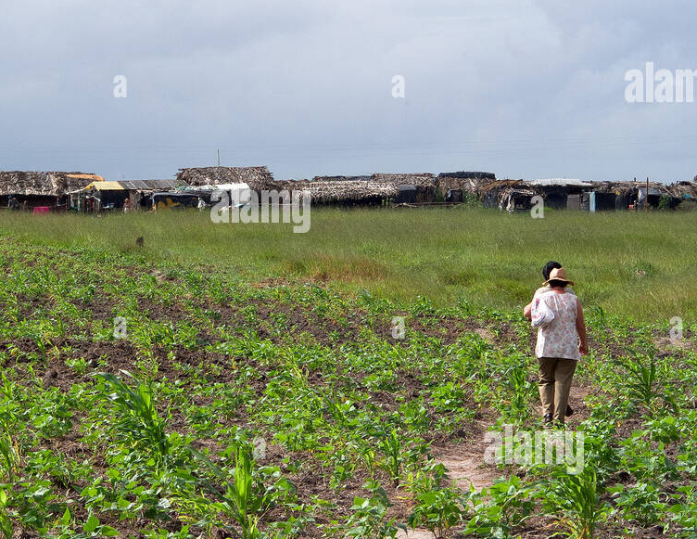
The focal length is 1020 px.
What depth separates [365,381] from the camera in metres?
12.0

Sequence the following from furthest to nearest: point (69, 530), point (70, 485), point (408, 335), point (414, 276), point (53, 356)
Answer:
1. point (414, 276)
2. point (408, 335)
3. point (53, 356)
4. point (70, 485)
5. point (69, 530)

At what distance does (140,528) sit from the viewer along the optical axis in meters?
7.04

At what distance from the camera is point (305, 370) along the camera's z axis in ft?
42.5

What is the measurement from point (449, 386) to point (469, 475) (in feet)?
8.06

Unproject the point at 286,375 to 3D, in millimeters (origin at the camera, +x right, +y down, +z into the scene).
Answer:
(-740, 1264, 12240)

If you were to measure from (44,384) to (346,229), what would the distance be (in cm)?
2430

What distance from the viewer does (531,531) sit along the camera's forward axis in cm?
750

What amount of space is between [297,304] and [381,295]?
236 centimetres

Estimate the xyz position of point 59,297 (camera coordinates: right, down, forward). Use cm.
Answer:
(-554, 54, 1929)

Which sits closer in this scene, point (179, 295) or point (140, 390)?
point (140, 390)

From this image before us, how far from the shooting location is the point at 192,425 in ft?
30.9

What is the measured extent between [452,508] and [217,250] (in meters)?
24.3

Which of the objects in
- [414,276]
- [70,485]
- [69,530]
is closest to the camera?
[69,530]

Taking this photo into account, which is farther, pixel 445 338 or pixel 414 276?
pixel 414 276

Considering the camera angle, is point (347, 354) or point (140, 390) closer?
point (140, 390)

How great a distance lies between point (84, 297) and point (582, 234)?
19049 mm

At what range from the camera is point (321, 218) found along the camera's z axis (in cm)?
4275

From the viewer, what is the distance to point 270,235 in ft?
111

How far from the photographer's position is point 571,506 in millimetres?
7030

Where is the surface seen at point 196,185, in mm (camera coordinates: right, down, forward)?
(-10114, -5629, 67667)

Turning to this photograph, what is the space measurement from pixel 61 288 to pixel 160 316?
158 inches

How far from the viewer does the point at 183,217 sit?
4234 cm
